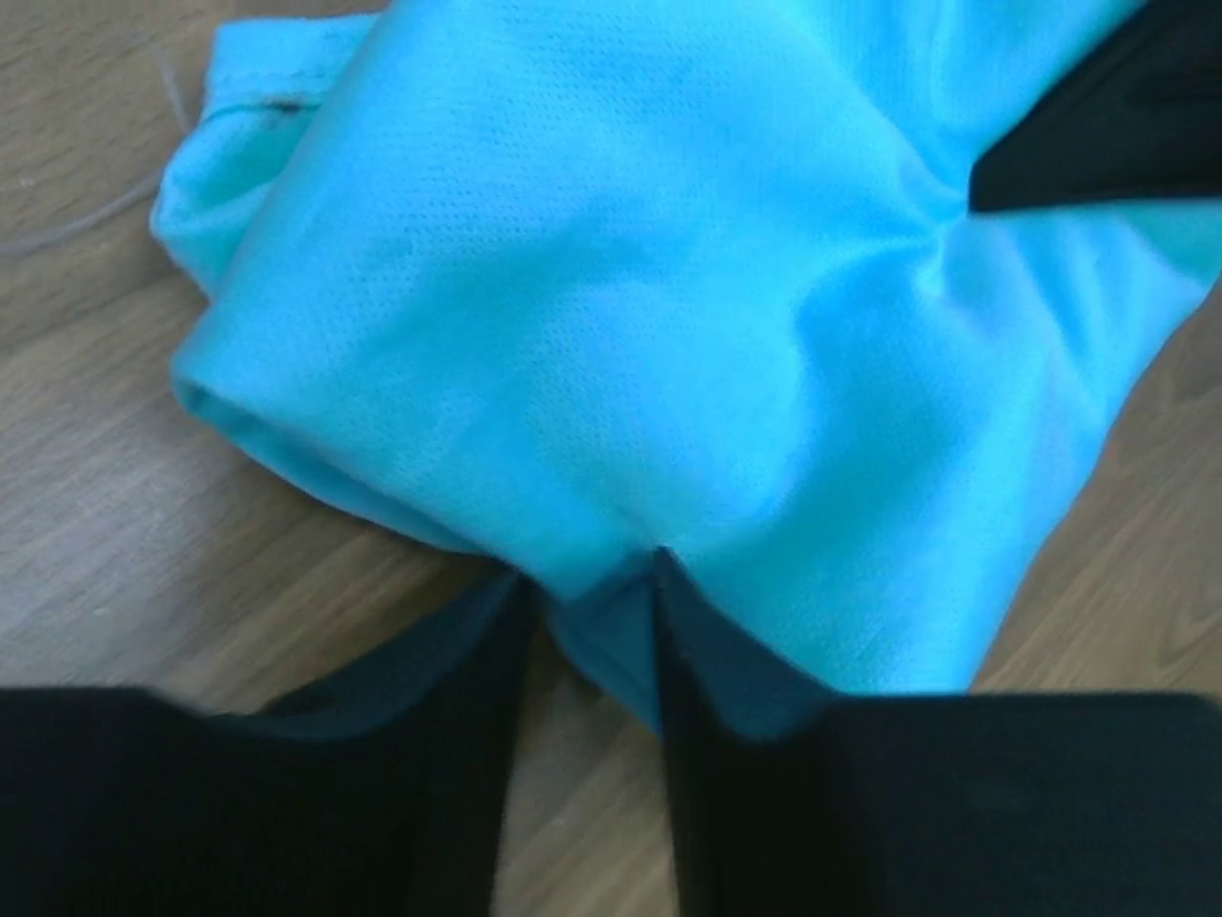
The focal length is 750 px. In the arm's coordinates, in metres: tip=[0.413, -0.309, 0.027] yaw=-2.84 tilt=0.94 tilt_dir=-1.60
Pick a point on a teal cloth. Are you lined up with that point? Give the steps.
Teal cloth: at (583, 285)
Spot straight below the gripper: (584, 561)
Error right in the image ≈ -0.007 m
Error up in the image ≈ 0.050 m
Image right, in the arm's axes = (cos(yaw), sin(yaw)) = (cos(-2.84), sin(-2.84)) = (-0.955, -0.297)
Image up, in the arm's axes = (-sin(yaw), cos(yaw)) = (0.297, -0.955)
Move = error right × image right + error up × image up = -0.007 × (-0.955, -0.297) + 0.050 × (0.297, -0.955) = (0.022, -0.046) m
Goal = tip + move = (0.413, -0.309) + (0.022, -0.046) = (0.435, -0.355) m
Length of the move = √(0.022² + (-0.046)²) = 0.051 m
Lined up (within 0.02 m)? 0.051 ≥ 0.02, so no
